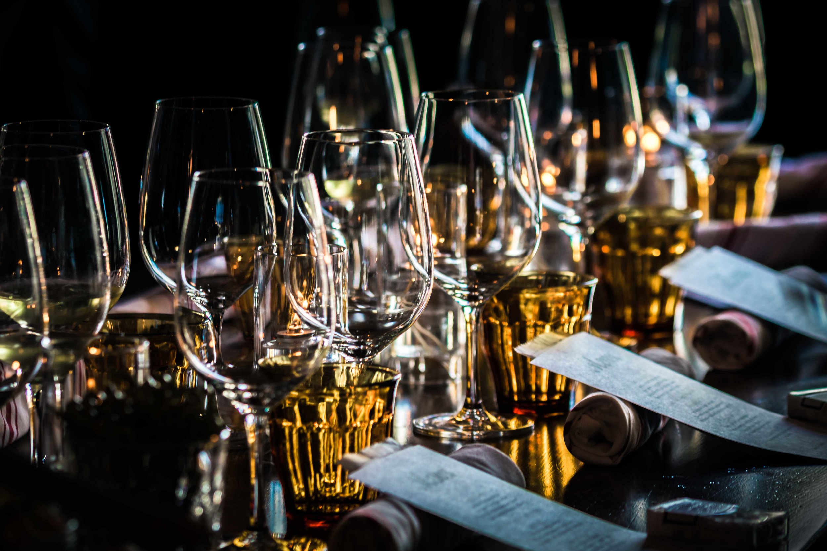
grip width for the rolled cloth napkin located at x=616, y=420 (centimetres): 4.4
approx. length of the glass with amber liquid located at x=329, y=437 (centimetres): 9.7
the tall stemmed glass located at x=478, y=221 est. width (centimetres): 7.0
